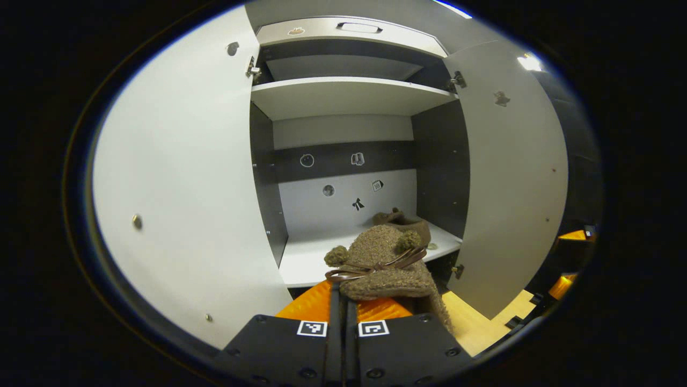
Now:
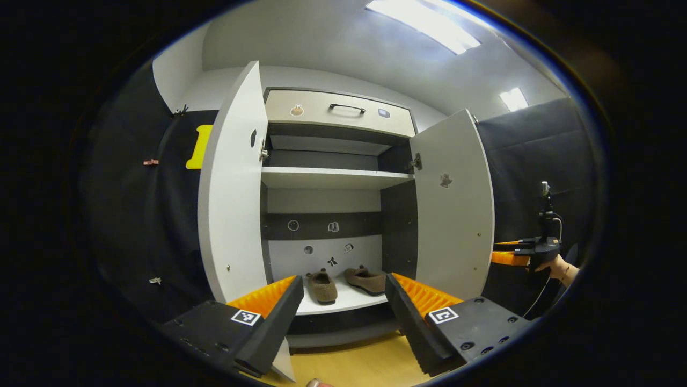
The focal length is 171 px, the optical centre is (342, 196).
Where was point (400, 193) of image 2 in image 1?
[438, 118]
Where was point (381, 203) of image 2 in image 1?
[414, 132]
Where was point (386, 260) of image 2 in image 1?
[423, 202]
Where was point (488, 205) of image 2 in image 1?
[554, 135]
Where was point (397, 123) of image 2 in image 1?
[425, 43]
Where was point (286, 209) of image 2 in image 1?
[297, 142]
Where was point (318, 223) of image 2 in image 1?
[337, 155]
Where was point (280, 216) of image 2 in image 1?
[291, 151]
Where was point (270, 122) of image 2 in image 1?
[263, 45]
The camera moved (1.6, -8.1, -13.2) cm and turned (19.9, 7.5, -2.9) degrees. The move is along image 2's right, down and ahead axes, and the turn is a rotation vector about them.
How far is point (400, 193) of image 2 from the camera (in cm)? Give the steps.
Same point in image 1: (438, 118)
Lens distortion: too large to triangulate
Estimated depth ≈ 63.3 cm
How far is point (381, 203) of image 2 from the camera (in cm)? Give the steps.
Same point in image 1: (414, 132)
Lens distortion: too large to triangulate
Estimated depth ≈ 76.9 cm
